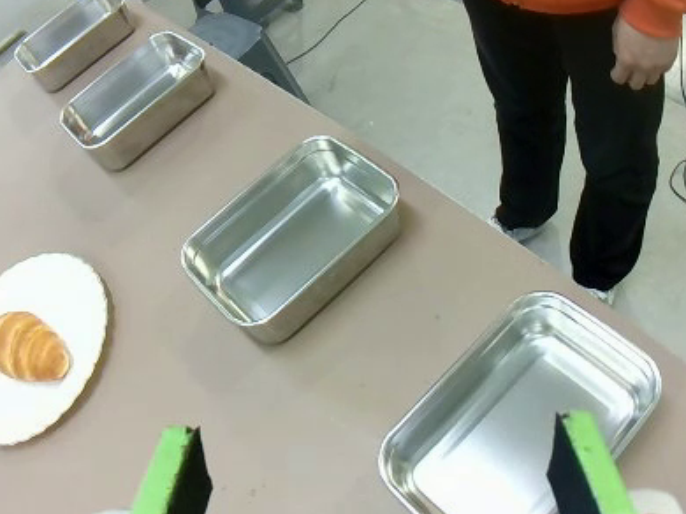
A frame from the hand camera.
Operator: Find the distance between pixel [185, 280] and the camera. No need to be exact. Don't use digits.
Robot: Sixty-one centimetres
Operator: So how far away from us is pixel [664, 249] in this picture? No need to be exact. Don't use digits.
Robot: One hundred forty centimetres
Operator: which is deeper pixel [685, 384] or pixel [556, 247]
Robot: Pixel [556, 247]
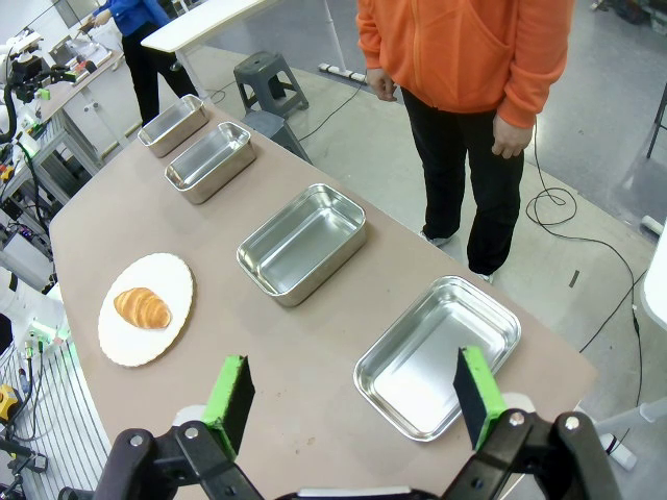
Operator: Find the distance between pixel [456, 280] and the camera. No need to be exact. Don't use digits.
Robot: Forty-four centimetres
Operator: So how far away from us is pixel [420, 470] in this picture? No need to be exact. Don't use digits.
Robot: Thirty-eight centimetres
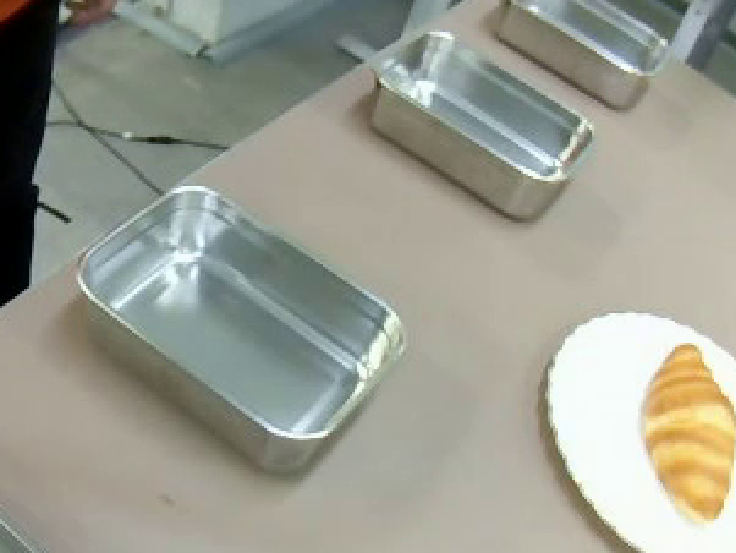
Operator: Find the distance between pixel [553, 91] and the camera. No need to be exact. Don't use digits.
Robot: Ninety centimetres
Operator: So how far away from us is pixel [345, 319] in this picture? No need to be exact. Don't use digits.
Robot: Fifty-six centimetres
